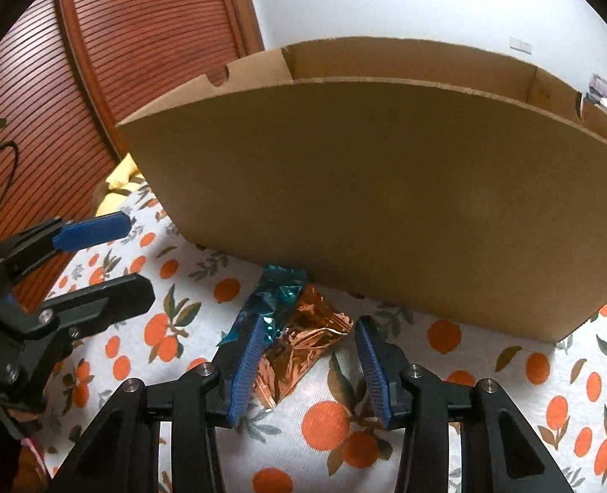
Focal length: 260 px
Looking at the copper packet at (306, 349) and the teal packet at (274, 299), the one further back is the teal packet.
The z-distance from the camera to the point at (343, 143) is 76 millimeters.
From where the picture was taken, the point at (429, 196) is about 76 millimeters away.
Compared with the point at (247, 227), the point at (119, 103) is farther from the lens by 393 millimeters.
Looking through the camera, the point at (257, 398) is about 120 millimeters away.
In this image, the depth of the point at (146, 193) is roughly 310 millimeters.
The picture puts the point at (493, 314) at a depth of 105 millimeters.
